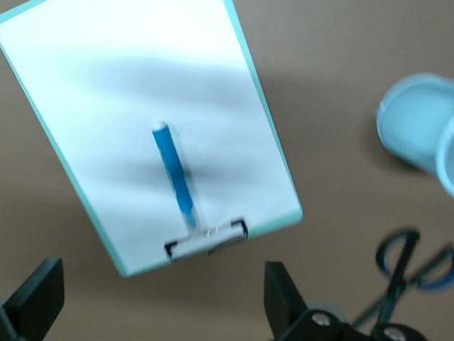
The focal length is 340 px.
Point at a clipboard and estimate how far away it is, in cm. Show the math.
Position in the image: (135, 45)
Endpoints: (51, 140), (255, 71)
Apparent span = sqrt((255 - 51)^2 + (140 - 71)^2) = 215 px
Physical span: about 22.1 cm
Depth = focal length * physical span / apparent span = 340 * 22.1 / 215 = 34.9 cm
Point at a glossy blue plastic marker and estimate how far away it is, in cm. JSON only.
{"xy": [161, 132], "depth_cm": 34.3}
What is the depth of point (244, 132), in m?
0.351
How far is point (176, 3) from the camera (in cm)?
31.7
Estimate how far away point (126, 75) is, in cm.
33.7
